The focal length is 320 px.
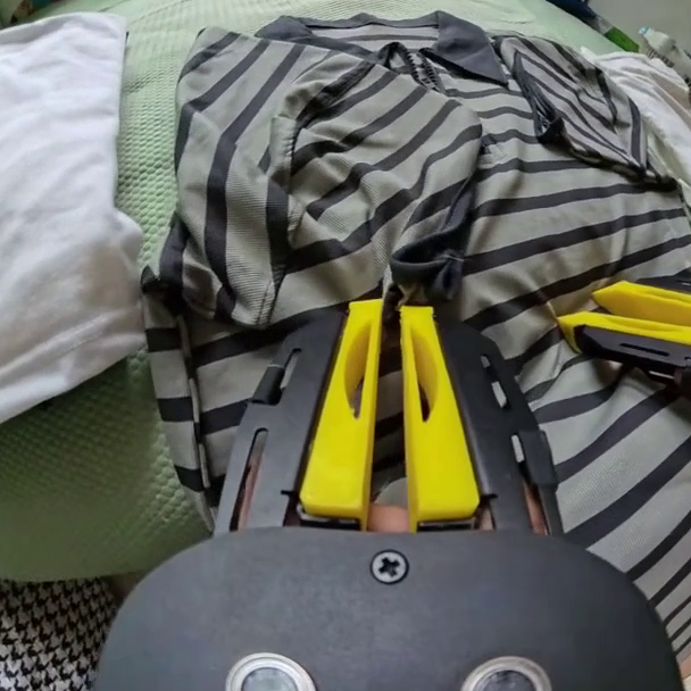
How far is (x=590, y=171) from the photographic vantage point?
24.0cm

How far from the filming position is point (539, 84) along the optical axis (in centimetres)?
26.8

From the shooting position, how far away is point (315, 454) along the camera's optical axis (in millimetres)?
76

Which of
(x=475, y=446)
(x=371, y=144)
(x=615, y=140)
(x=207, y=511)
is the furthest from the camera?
(x=615, y=140)

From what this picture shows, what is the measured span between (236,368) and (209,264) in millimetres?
62

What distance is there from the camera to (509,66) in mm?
271

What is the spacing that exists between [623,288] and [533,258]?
92mm

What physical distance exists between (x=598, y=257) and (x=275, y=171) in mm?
285

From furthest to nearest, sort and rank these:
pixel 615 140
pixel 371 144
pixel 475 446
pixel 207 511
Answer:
pixel 615 140, pixel 371 144, pixel 207 511, pixel 475 446

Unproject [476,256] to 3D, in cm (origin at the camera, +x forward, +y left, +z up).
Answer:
(20.6, -9.2, 6.3)

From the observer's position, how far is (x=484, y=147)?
23.7cm

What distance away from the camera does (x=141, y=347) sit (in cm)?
16.7

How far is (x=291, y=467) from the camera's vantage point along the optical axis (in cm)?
7.2

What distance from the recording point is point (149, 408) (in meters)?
0.18

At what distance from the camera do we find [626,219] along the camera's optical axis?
229 millimetres

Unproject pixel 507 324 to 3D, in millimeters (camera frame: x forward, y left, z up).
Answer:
(203, -113, 14)

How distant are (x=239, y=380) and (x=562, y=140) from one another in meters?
0.37

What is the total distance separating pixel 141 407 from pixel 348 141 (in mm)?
234

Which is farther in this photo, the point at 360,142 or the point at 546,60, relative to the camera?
the point at 546,60

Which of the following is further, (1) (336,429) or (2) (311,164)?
(2) (311,164)

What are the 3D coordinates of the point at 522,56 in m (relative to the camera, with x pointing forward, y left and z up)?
(0.276, -0.228, 0.398)

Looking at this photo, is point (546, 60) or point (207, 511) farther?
point (546, 60)

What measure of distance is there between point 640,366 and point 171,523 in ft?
1.11
